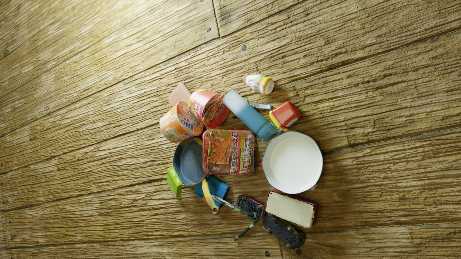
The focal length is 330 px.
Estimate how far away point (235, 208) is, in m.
1.228
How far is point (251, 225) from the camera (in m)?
1.212
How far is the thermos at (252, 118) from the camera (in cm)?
117.1
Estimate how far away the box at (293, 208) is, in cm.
109.9
